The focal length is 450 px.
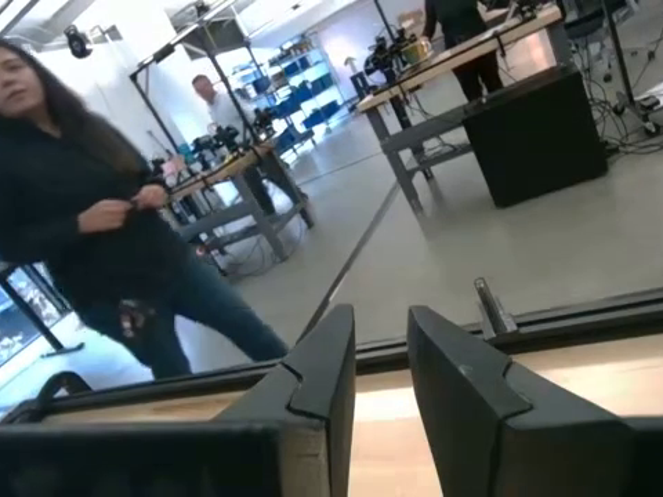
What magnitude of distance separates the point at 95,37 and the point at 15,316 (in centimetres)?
285.4

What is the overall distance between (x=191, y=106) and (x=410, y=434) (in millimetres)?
4697

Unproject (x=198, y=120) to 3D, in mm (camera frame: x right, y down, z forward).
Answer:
(-1330, -1280, 4546)

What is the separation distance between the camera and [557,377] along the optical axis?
303 mm

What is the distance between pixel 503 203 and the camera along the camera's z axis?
267.2 centimetres

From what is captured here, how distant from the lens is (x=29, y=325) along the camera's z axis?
4457 mm

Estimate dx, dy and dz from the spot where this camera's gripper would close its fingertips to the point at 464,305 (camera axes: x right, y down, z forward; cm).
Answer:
(60.2, 24.6, 195.3)

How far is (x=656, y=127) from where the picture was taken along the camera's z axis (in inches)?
98.15

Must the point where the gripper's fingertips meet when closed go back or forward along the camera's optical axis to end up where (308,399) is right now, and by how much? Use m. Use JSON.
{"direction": "back", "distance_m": 0.046}

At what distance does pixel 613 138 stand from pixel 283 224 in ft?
8.420

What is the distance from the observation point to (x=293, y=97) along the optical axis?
5.060 meters

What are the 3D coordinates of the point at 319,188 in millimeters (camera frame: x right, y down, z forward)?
(-133, -705, 5301)

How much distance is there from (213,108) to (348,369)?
4.794 m

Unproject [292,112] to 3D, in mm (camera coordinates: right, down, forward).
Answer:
(-436, -1519, 5042)

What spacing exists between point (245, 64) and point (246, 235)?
210.0 cm

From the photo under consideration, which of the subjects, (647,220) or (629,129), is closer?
(647,220)

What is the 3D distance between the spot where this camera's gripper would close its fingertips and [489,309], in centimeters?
28.1

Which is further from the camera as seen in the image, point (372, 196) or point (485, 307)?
point (372, 196)

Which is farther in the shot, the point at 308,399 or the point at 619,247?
the point at 619,247

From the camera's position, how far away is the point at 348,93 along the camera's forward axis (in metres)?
5.260

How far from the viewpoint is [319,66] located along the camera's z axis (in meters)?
5.140

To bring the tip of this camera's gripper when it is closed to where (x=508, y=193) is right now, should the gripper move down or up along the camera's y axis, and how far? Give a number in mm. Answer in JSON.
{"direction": "up", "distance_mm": 342}

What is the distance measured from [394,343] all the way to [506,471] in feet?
1.167

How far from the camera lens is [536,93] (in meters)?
2.321

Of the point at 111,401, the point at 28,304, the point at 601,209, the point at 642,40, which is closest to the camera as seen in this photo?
the point at 111,401

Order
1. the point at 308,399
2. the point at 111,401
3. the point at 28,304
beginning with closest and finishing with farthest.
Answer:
1. the point at 308,399
2. the point at 111,401
3. the point at 28,304

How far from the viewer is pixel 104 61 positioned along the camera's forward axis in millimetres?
4650
